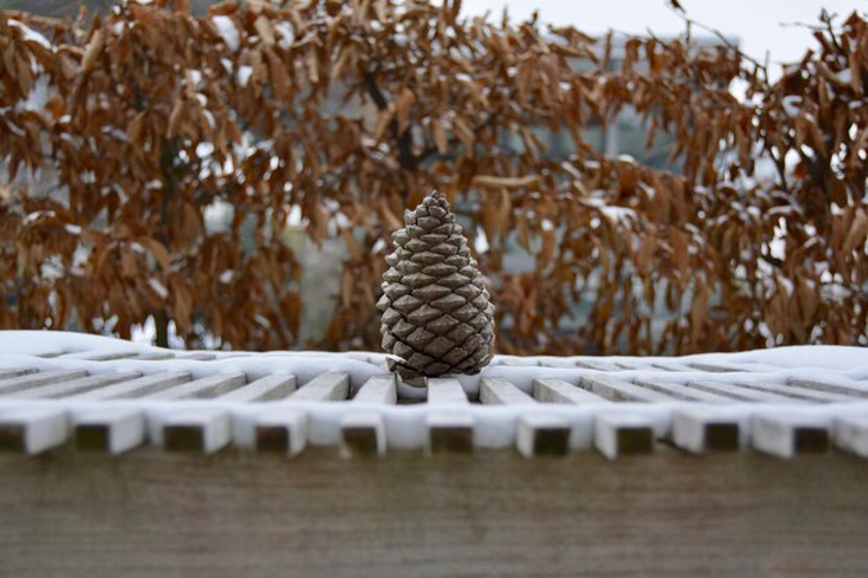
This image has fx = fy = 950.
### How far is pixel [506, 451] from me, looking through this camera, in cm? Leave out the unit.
49.7

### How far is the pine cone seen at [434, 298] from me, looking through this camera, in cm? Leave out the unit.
66.5

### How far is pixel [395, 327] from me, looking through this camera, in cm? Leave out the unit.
67.1

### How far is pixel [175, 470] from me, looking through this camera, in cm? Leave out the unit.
49.7

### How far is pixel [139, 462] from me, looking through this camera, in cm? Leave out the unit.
49.7

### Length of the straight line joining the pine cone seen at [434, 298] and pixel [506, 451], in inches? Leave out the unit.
7.4

